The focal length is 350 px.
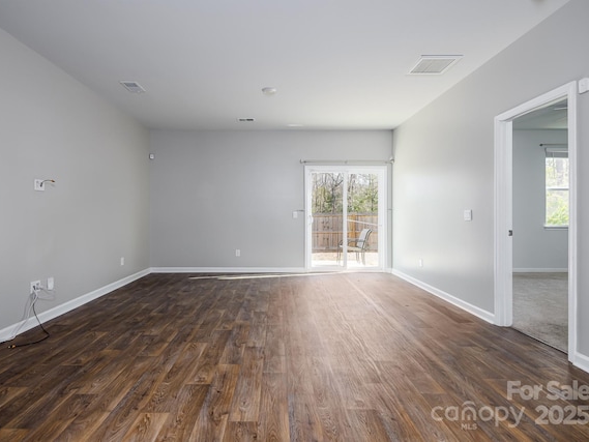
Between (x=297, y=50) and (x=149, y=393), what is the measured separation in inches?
120

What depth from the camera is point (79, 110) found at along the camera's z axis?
398cm

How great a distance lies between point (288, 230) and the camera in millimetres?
6398

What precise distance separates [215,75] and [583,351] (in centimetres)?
405

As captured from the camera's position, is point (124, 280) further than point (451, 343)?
Yes

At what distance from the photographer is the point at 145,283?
533cm

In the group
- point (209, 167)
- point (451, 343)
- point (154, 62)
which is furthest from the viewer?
point (209, 167)

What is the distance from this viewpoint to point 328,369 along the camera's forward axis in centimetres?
239

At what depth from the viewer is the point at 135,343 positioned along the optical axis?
112 inches

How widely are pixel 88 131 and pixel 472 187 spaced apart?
4576 mm

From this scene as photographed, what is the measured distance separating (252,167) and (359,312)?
3.56 m

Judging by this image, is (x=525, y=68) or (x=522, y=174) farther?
(x=522, y=174)

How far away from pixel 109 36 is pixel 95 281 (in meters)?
2.93

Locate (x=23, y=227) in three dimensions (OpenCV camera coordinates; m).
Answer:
(-2.48, 0.06, 3.07)

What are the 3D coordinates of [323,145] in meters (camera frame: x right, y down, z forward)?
(0.53, -1.41, 6.44)

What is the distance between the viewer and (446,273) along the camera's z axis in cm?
442

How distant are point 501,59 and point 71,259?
4.93m

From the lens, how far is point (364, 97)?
4.63 meters

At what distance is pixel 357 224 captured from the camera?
6.60 metres

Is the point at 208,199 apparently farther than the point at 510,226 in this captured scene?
Yes

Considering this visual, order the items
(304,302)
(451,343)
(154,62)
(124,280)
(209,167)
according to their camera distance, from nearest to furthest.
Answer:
(451,343), (154,62), (304,302), (124,280), (209,167)

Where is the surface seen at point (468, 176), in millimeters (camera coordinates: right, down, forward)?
(1946, -500, 3944)

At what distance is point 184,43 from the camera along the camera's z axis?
3.11 metres
